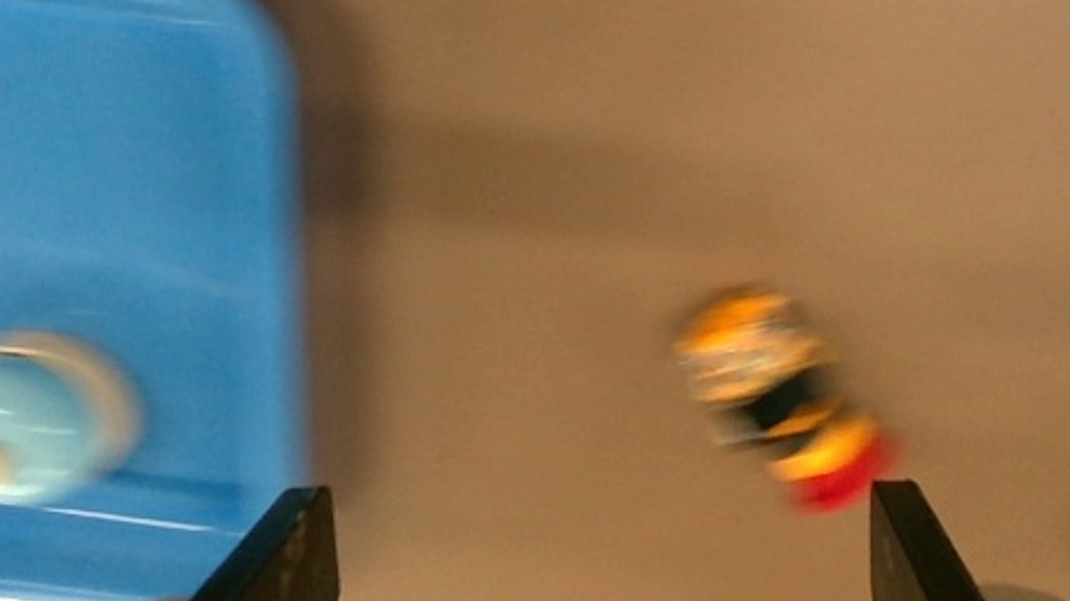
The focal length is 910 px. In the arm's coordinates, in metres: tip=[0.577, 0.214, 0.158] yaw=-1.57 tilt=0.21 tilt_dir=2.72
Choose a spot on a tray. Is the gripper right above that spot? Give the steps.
Tray: pixel (118, 165)
Going straight down, the gripper lands at: (666, 197)
Gap right in the image ≈ -0.198 m
Gap up in the image ≈ 0.010 m
Image right, in the arm's axes = (cos(yaw), sin(yaw)) = (cos(-1.57), sin(-1.57)) = (0.001, -1.000)
Image up, in the arm's axes = (-sin(yaw), cos(yaw)) = (1.000, 0.001)
Move = gap right × image right + gap up × image up = -0.198 × (0.001, -1.000) + 0.010 × (1.000, 0.001) = (0.010, 0.198) m
Target = tip + move = (0.577, 0.214) + (0.010, 0.198) = (0.587, 0.412) m
Distance to move = √(0.010² + 0.198²) = 0.198 m
Lined up (within 0.02 m)? 0.198 ≥ 0.02, so no
